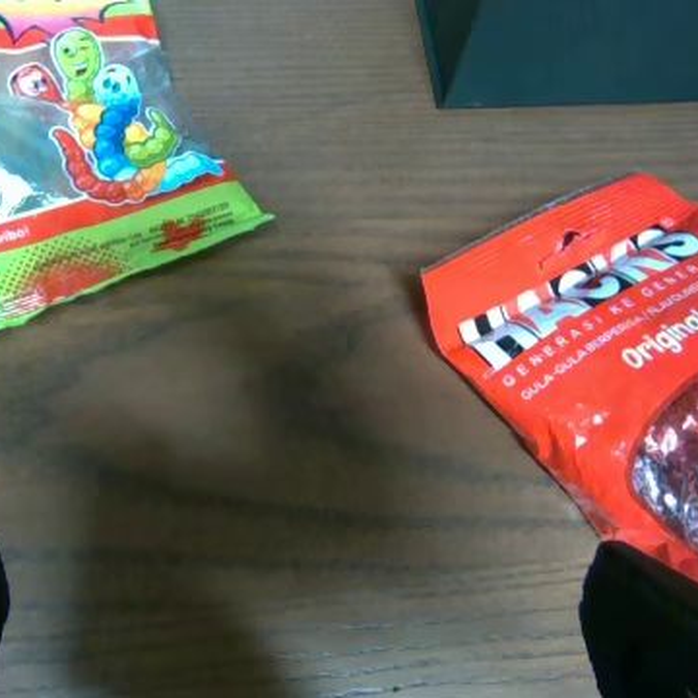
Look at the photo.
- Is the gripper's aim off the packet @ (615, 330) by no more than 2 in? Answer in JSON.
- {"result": false}
